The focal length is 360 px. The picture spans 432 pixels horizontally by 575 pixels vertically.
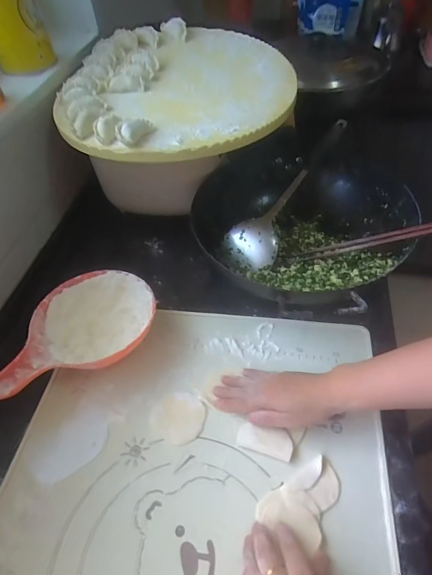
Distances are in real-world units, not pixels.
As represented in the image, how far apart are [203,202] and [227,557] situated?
487mm

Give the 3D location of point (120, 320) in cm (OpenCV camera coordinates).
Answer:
(-14.0, 4.9, 53.1)

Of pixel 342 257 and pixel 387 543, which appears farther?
pixel 342 257

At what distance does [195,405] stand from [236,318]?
0.144 meters

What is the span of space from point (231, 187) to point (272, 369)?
0.329 m

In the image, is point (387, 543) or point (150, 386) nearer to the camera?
point (387, 543)

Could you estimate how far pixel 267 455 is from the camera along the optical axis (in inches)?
16.57

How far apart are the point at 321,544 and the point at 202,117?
54.9 cm

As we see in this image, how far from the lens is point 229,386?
18.54 inches

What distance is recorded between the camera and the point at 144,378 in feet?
1.620

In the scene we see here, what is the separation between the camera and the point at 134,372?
1.639 ft

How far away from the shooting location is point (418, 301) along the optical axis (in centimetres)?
146.7

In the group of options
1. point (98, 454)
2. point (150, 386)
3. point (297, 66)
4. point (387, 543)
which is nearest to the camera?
point (387, 543)

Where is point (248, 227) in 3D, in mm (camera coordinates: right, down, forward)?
(52, -95, 569)

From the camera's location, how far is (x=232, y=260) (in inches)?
22.67

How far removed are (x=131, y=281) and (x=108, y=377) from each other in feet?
0.466

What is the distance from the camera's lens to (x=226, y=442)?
0.435 m

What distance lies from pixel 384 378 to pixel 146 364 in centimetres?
30.2

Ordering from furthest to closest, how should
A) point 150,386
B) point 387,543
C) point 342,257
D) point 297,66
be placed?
point 297,66 → point 342,257 → point 150,386 → point 387,543

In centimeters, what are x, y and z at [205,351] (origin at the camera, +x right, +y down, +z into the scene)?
(-1.4, 9.1, 51.4)

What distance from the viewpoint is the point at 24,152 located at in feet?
2.362

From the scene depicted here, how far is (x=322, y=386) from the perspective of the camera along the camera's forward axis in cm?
41.2
